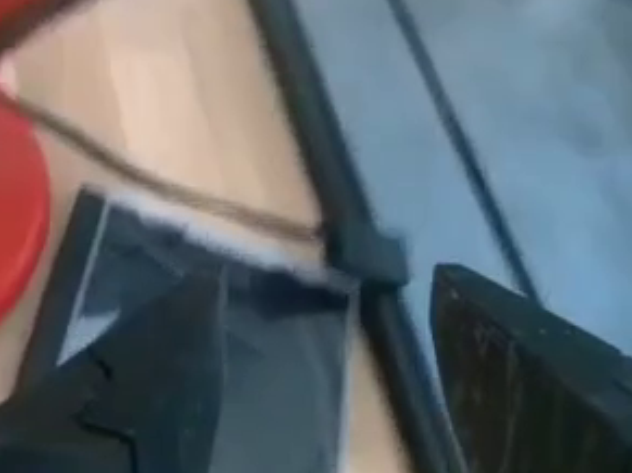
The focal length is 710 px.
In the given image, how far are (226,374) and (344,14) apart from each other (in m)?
1.915

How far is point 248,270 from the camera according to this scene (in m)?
0.332

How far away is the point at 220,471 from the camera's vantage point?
28.2cm

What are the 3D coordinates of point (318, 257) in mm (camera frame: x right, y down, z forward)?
(0, 10, 361)

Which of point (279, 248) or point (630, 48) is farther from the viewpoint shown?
point (630, 48)

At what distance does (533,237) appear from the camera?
2.078m

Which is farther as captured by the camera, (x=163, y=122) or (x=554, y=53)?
(x=554, y=53)

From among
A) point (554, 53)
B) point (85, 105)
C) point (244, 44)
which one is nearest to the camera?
point (85, 105)

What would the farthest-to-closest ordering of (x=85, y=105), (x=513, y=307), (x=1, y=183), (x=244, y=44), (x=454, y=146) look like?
(x=454, y=146) > (x=244, y=44) > (x=85, y=105) > (x=1, y=183) > (x=513, y=307)

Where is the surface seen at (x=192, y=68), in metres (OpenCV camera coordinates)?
(-0.067, -0.091, 0.372)

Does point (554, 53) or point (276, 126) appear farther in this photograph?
point (554, 53)

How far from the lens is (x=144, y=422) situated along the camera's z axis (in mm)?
67

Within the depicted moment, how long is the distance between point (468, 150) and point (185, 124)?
1.845 meters

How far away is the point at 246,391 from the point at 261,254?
0.070 meters

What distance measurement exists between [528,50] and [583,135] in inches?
14.16

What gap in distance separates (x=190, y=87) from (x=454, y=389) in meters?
0.296

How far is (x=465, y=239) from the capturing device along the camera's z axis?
1.949 metres

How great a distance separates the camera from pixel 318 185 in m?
0.381

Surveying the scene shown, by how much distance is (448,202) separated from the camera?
6.461 ft

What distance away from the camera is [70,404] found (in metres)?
0.064

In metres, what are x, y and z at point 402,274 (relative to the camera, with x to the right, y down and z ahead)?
(0.043, 0.019, 0.360)

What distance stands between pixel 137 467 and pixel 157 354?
0.013m

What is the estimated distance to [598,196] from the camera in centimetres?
237.3
